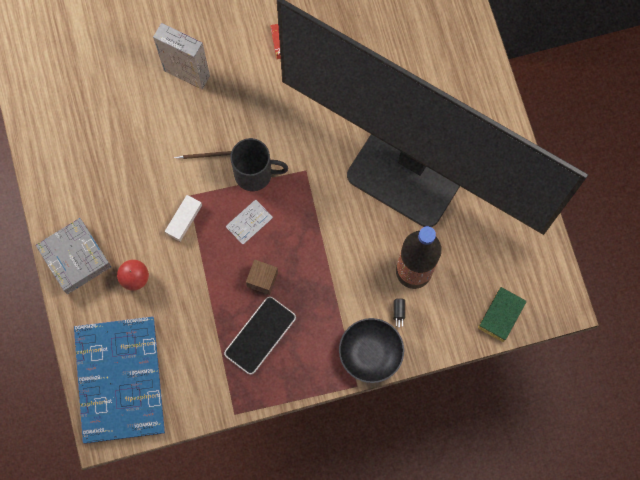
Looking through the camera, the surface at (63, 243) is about 8.0ft away.
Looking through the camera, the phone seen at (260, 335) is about 7.9ft away.
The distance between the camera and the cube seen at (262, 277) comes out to 7.9ft.
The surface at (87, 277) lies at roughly 8.0ft from the camera.
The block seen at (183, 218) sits 8.1ft from the camera.
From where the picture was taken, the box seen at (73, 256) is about 8.0ft away.
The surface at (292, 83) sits 7.9ft from the camera.
